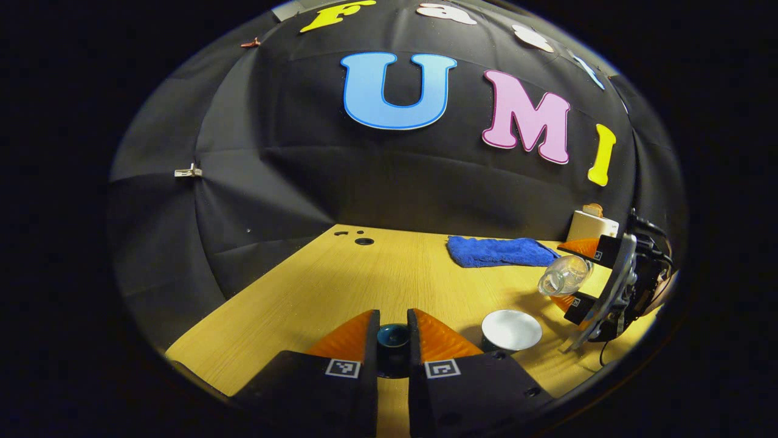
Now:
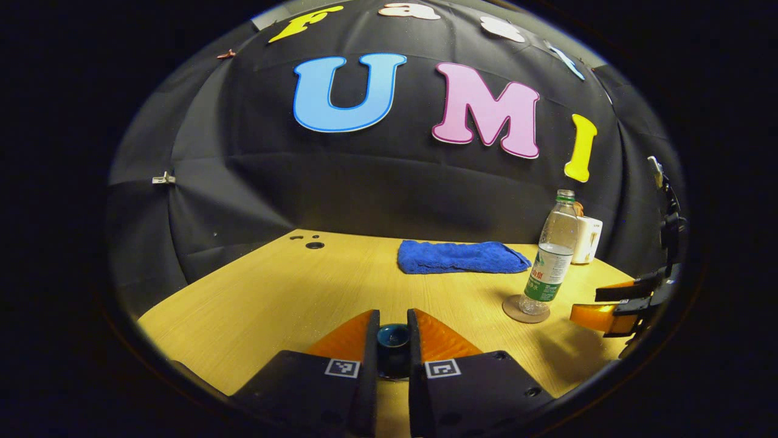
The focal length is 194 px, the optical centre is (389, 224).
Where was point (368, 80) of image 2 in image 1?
[422, 80]
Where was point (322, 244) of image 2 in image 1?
[371, 240]
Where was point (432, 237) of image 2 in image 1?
[472, 233]
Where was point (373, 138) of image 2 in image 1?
[427, 138]
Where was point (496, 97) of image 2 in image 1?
[535, 106]
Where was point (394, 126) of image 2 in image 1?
[446, 127]
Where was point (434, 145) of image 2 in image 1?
[482, 148]
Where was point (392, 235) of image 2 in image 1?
[434, 231]
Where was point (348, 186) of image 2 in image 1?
[399, 183]
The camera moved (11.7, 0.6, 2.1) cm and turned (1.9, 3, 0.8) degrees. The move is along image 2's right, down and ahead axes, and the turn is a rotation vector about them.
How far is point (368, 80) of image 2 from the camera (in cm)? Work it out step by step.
Same point in image 1: (422, 80)
Lens distortion: too large to triangulate
Depth by eye ≈ 38.6 cm
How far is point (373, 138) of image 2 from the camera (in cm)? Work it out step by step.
Same point in image 1: (427, 138)
Lens distortion: too large to triangulate
Depth by eye ≈ 47.1 cm
